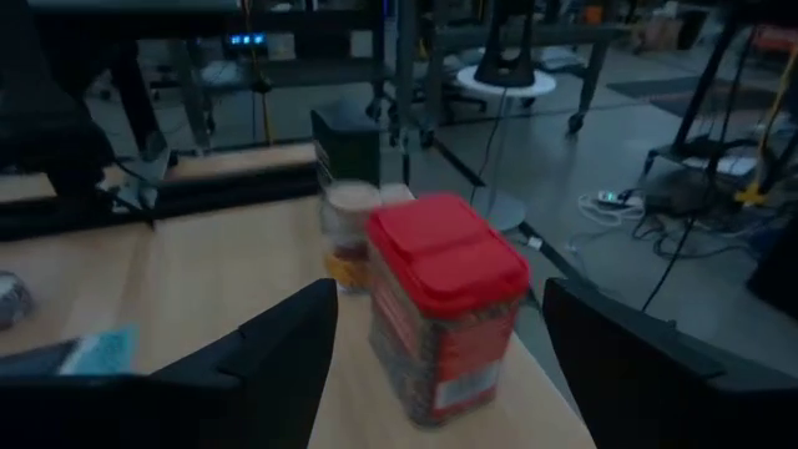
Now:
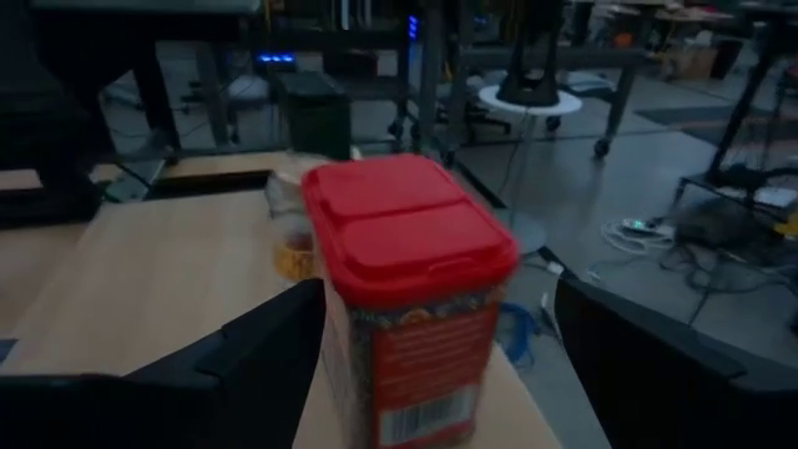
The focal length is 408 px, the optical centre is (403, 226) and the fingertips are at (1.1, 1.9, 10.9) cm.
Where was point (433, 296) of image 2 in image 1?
[479, 307]
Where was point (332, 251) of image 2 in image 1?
[409, 279]
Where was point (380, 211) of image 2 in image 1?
[433, 246]
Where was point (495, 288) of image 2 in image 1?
[516, 298]
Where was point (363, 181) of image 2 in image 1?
[414, 220]
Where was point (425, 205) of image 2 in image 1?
[463, 238]
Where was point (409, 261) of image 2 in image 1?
[463, 286]
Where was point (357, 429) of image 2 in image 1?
[420, 397]
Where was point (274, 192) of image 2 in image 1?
[328, 215]
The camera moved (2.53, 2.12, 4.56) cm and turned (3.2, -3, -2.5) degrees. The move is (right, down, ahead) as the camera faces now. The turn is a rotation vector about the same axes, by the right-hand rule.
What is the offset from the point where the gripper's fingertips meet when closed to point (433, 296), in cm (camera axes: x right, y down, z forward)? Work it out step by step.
Match in image 1: (479, 307)
Lens distortion: small
Corrected for the turn = (479, 307) rotated by (-3.2, 3, 2.5) degrees = (498, 336)
Parallax in x = 498 − 433 = 65 px
Pixels from centre = 498 − 403 = 95 px
Depth = (focal length × move right − pixels from centre × move ahead) / parallax = (408 × 2.53 − 95 × 4.56) / 65 = (1032.24 − 433.2) / 65 = 599.04 / 65 = 9.2 cm
Right of the camera = (x − centre x) × depth / focal length = (433 − 403) × 9.2 / 408 = 0.7 cm
Down from the camera = (y − centre y) × depth / focal length = (296 − 226) × 9.2 / 408 = 1.6 cm
Offset = (right, down, depth) − fingertips = (0.7, 1.6, 9.2) − (1.1, 1.9, 10.9) = (-0.4, -0.3, -1.7) cm
If I closed now, would that point be between the fingertips? yes
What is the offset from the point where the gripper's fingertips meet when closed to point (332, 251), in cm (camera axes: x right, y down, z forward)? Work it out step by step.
Match in image 1: (409, 279)
Lens distortion: small
Corrected for the turn = (409, 279) rotated by (-3.2, 3, 2.5) degrees = (428, 303)
Parallax in x = 428 − 332 = 96 px
Pixels from centre = 428 − 403 = 25 px
Depth = (focal length × move right − pixels from centre × move ahead) / parallax = (408 × 2.53 − 25 × 4.56) / 96 = (1032.24 − 114) / 96 = 918.24 / 96 = 9.6 cm
Right of the camera = (x − centre x) × depth / focal length = (332 − 403) × 9.6 / 408 = -1.7 cm
Down from the camera = (y − centre y) × depth / focal length = (251 − 226) × 9.6 / 408 = 0.6 cm
Offset = (right, down, depth) − fingertips = (-1.7, 0.6, 9.6) − (1.1, 1.9, 10.9) = (-2.8, -1.3, -1.3) cm
If I closed now, would that point be between the fingertips? maybe
